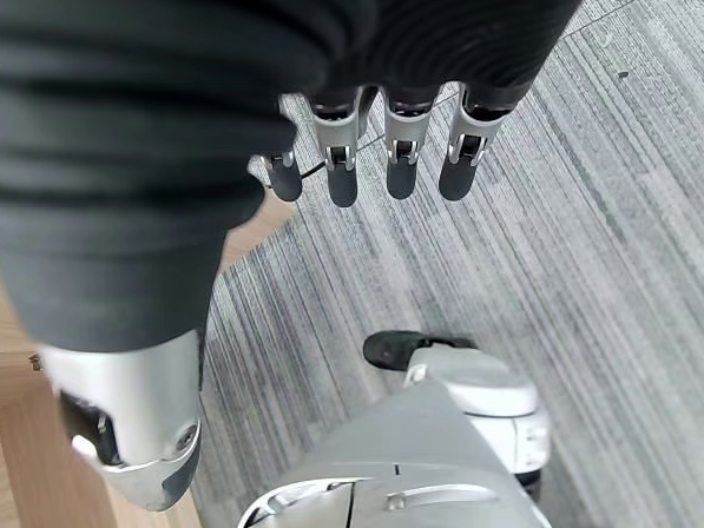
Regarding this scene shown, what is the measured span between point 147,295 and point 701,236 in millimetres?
733

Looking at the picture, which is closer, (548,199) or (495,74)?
(495,74)

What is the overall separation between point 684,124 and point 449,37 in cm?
72.4

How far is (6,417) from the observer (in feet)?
2.283

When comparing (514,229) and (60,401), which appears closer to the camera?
(60,401)

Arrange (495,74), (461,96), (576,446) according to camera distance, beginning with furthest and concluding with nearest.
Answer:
(576,446)
(461,96)
(495,74)

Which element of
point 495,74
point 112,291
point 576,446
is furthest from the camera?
point 576,446

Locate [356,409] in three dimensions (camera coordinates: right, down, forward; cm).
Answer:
(0.8, 25.2, 63.2)

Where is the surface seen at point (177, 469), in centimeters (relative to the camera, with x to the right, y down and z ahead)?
(-4.7, 5.6, 9.5)

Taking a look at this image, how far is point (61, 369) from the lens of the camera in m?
0.067

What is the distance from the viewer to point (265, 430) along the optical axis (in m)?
0.664

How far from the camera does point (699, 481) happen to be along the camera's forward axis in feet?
1.695

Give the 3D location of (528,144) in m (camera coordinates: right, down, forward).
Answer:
(0.284, -0.192, 0.633)

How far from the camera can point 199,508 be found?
670 mm

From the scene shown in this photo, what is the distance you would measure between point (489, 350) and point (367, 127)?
442 millimetres

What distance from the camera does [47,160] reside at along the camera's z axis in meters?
0.046

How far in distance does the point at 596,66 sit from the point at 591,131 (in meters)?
0.108

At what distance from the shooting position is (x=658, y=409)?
1.778 feet

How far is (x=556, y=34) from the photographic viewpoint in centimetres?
8.1

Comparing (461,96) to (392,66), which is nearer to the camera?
(392,66)

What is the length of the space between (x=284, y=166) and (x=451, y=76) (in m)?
0.077

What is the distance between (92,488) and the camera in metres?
0.638

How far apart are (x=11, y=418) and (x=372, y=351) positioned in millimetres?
747
